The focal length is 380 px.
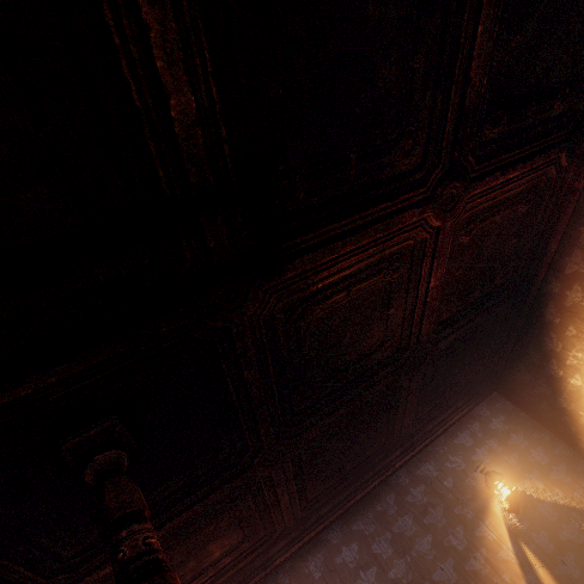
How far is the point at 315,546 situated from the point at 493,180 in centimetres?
460

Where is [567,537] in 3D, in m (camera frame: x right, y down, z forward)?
(3.45, 3.08, 4.26)

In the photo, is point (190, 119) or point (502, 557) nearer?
point (190, 119)

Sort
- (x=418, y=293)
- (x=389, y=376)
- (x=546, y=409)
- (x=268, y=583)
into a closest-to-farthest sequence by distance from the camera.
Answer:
(x=418, y=293) < (x=389, y=376) < (x=268, y=583) < (x=546, y=409)

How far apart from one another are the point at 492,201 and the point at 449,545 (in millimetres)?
4092

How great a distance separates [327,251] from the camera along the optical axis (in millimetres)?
2545

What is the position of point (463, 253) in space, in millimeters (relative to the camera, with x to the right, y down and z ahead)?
(1645, -360, 3555)

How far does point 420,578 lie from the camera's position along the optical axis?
13.6 feet

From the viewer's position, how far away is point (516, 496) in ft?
14.9

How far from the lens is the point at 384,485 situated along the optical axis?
199 inches

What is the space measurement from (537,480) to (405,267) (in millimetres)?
4123

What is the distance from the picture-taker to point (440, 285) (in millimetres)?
3619

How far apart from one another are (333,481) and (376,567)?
3.68ft

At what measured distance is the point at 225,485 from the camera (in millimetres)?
3244

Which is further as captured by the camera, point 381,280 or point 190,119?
point 381,280

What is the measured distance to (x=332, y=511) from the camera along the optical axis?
481 cm

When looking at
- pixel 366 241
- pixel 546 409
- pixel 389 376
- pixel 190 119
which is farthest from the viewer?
pixel 546 409

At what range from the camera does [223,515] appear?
3.47 m

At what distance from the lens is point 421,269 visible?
3290 mm

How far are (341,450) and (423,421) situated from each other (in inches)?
69.1

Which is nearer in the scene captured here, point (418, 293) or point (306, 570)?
point (418, 293)

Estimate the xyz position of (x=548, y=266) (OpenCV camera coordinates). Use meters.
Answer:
(3.16, -0.31, 4.47)

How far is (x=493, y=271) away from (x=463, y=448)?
2852 millimetres
